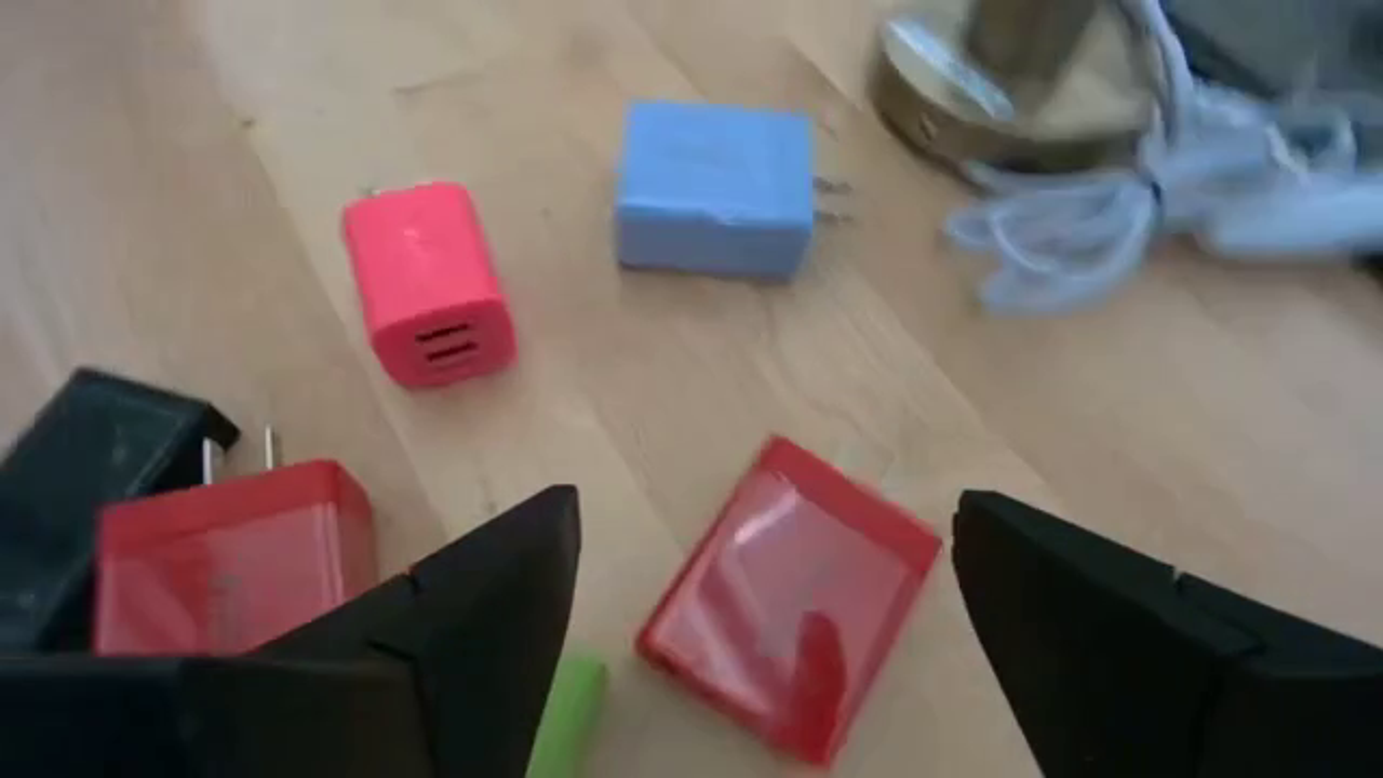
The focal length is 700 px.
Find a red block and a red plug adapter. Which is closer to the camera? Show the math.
Red block: at (770, 629), depth: about 13.8 cm
Red plug adapter: at (439, 325), depth: about 16.2 cm
Compare the depths: 13.8 < 16.2
Closer to the camera: red block
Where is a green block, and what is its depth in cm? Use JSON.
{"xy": [578, 681], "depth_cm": 13.4}
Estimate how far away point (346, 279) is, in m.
0.196
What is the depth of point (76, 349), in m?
0.180
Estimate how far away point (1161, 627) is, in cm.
6.3
